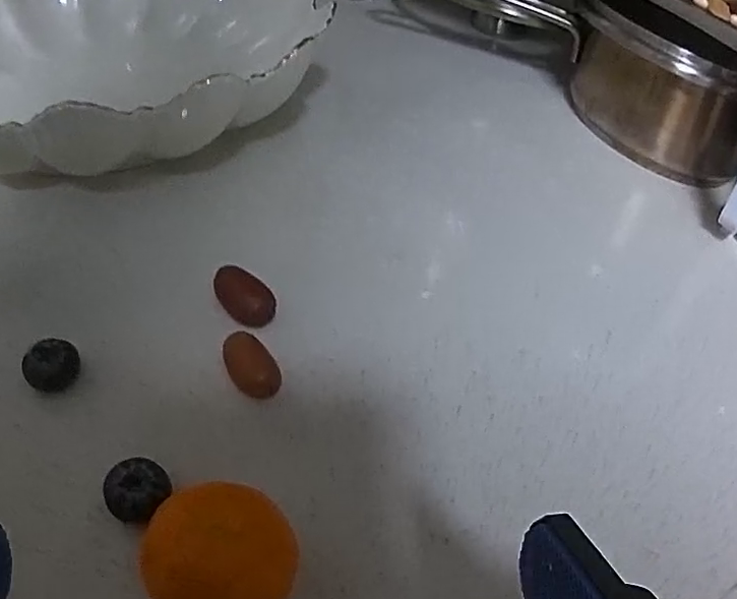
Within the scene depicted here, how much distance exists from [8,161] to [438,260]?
21.4 cm

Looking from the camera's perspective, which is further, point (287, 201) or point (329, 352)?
point (287, 201)

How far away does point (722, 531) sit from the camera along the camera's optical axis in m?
0.22

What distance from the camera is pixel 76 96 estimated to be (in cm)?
35.5

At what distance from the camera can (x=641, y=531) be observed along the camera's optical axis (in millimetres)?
214

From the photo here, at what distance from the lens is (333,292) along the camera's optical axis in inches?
10.79

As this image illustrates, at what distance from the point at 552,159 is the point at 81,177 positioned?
0.947 feet

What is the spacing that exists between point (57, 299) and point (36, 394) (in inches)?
1.99

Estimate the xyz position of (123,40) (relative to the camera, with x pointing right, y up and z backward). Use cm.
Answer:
(-17.3, 19.4, -40.8)

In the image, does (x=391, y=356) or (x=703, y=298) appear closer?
(x=391, y=356)

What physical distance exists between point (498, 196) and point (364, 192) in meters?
0.08

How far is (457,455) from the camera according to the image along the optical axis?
226 millimetres

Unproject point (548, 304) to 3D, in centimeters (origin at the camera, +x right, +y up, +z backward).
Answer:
(8.7, -0.2, -29.3)

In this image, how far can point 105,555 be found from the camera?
0.573 ft

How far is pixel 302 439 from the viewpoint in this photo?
0.22 m

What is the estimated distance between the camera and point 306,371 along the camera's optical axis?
24.1 cm

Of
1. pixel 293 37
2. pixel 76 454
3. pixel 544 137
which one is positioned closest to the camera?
pixel 76 454

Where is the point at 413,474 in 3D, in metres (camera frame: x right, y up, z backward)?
(0.017, -0.062, -0.217)

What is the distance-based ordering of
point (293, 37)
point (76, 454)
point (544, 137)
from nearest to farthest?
point (76, 454)
point (293, 37)
point (544, 137)

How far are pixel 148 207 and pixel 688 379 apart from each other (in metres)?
0.28

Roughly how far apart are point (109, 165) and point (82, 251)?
1.73 inches

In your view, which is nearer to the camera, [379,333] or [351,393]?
[351,393]

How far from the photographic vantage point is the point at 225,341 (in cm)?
24.5
